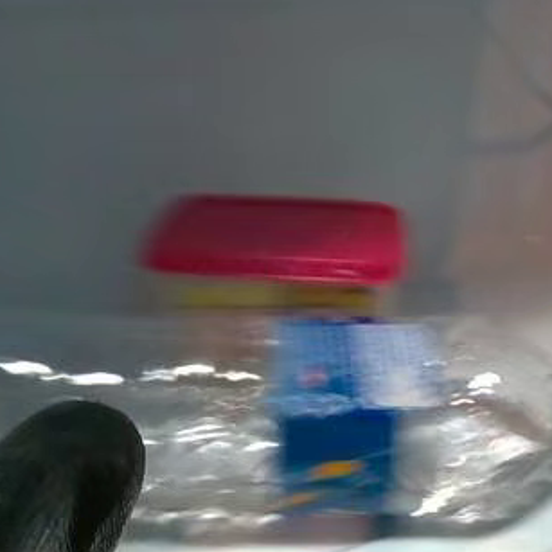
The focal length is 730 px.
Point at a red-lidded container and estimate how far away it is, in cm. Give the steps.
Pixel: (223, 252)
Edges: (144, 251), (403, 257)
Size in the image = √((403 − 144)² + (257 − 251)²) = 259 px
Real size ≈ 8.6 cm
Distance = focal length × real size ÷ size in the image = 730 × 8.6 ÷ 259 = 24.2 cm
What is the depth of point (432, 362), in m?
0.204
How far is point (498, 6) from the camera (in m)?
0.335
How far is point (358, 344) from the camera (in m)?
0.205
